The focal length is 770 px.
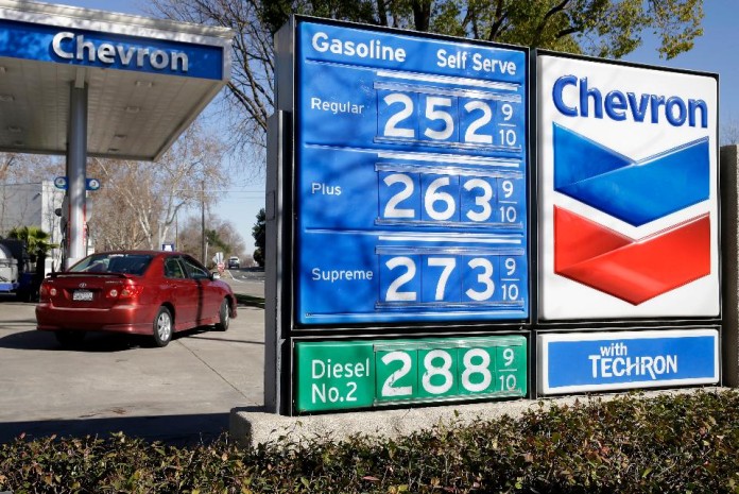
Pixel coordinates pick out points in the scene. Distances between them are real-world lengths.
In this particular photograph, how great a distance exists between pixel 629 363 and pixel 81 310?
9.26 meters

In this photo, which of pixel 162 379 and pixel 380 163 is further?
pixel 162 379

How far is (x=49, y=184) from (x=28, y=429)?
190ft

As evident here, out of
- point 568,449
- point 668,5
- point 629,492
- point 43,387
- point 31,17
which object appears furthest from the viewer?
point 668,5

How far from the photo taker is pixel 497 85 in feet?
17.6

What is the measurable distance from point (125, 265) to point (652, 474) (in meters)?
11.0

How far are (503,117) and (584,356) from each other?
181 cm

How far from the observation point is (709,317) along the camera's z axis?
606cm

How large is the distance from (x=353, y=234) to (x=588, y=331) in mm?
1971

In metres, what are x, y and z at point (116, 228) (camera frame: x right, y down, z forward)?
(-20.83, -1.48, 63.44)

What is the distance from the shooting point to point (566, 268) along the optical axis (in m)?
5.50

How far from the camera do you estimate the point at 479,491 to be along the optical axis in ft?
11.8

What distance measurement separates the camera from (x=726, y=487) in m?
3.39

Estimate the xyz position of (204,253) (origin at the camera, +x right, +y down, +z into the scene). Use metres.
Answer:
(-16.23, 0.63, 75.81)

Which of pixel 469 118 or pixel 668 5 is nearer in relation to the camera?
pixel 469 118

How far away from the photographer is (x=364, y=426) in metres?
4.78

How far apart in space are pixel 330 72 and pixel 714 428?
10.4 ft

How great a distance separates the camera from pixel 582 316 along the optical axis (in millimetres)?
5555

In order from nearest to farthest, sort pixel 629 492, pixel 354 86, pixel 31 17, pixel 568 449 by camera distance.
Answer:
pixel 629 492, pixel 568 449, pixel 354 86, pixel 31 17

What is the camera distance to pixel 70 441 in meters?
4.21

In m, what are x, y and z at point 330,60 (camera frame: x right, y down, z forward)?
(-0.24, -1.18, 4.85)

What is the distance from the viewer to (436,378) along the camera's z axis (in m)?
5.10

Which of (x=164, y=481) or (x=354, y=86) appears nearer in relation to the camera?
(x=164, y=481)
